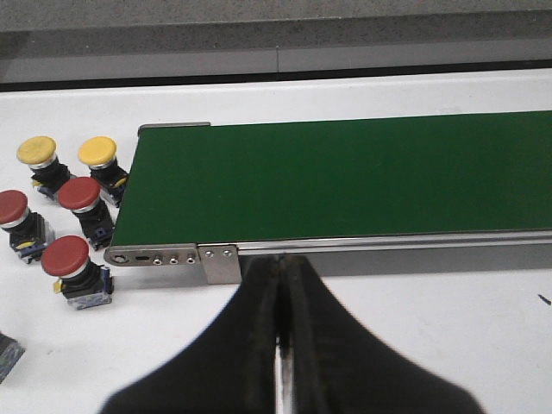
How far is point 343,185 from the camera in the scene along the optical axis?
1.318 ft

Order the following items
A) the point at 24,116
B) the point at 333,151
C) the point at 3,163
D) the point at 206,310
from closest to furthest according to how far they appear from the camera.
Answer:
1. the point at 206,310
2. the point at 333,151
3. the point at 3,163
4. the point at 24,116

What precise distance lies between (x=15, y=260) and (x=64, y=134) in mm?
185

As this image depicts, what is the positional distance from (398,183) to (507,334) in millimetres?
163

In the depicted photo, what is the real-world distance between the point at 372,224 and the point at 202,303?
177 mm

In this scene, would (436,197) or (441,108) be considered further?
(441,108)

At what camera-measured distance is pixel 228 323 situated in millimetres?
81

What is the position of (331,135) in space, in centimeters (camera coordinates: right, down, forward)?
(5.8, -5.5, 44.5)

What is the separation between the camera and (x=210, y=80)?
621 millimetres

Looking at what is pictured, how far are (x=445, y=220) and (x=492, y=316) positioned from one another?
4.03 inches

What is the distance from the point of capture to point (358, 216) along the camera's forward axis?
1.243 feet

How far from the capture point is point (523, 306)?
1.288ft

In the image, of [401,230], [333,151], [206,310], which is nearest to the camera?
[401,230]

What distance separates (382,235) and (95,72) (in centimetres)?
47.0

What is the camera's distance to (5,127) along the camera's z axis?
1.869 ft

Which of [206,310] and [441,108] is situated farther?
[441,108]

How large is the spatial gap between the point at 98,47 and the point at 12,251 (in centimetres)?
28.3

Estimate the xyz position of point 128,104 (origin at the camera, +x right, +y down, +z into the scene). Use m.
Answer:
(-0.206, -0.116, 0.591)

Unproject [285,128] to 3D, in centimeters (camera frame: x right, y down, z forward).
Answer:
(1.0, -6.4, 45.4)

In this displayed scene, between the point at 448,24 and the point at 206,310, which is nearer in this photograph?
the point at 206,310

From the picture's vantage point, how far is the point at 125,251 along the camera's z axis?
362 mm

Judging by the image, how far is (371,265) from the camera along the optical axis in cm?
42.5

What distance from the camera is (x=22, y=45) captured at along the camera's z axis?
55.8 cm
